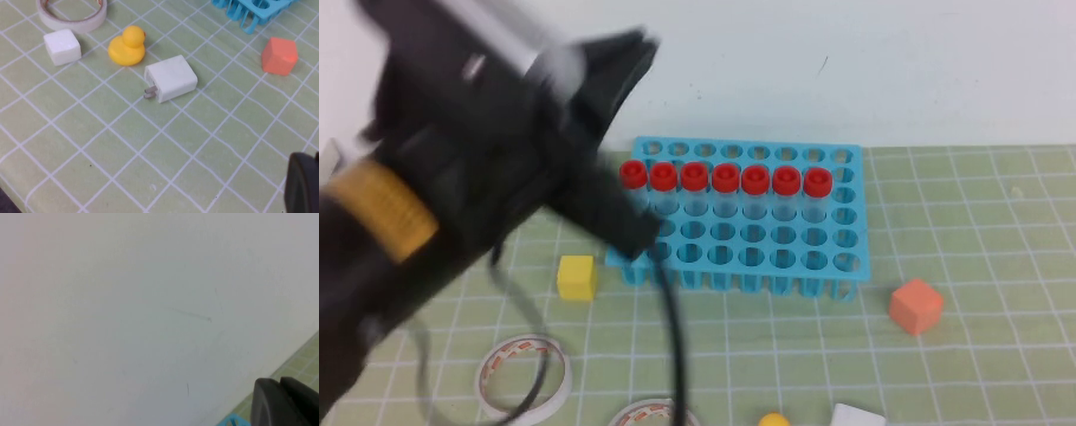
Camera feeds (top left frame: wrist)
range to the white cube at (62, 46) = 42 centimetres
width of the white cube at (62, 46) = 4 centimetres
